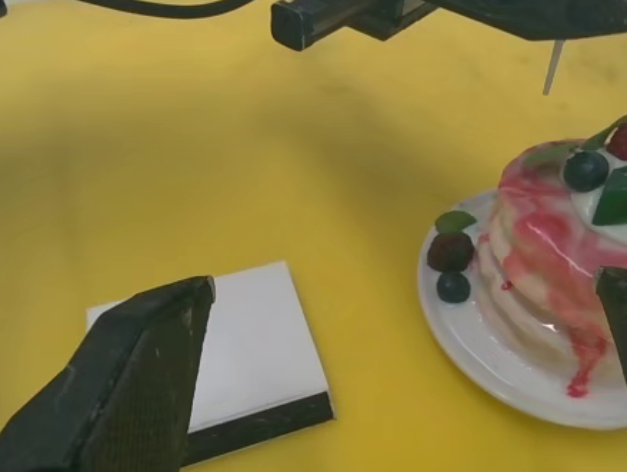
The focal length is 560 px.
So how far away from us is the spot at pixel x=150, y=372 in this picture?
The depth is 75 millimeters.

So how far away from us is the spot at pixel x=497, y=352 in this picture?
The depth is 217 millimeters.

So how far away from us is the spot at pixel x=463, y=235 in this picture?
The depth is 237 millimeters.

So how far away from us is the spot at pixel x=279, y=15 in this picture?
The depth is 159 millimeters.

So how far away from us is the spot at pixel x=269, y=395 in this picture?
The depth is 220 millimeters.

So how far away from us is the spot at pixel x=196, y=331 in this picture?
The depth is 96 millimeters.

